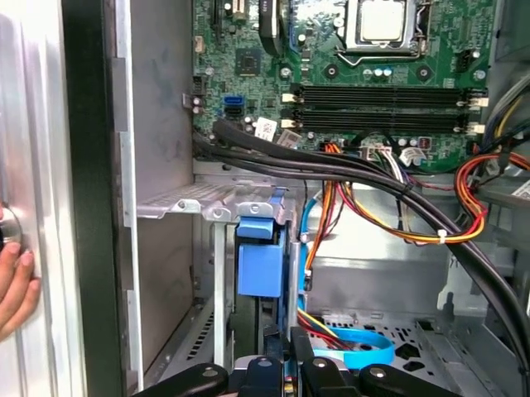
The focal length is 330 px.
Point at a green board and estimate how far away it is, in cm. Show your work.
Location: (460, 24)
Edge pixels: (194, 67), (487, 67)
Apparent span = 487 - 194 = 293 px
Real span ≈ 24.4 cm
Depth = focal length × real span / apparent span = 330 × 24.4 / 293 = 27.5 cm
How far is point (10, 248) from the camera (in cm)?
34.0
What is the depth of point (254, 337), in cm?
17.4
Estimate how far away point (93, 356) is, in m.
0.162
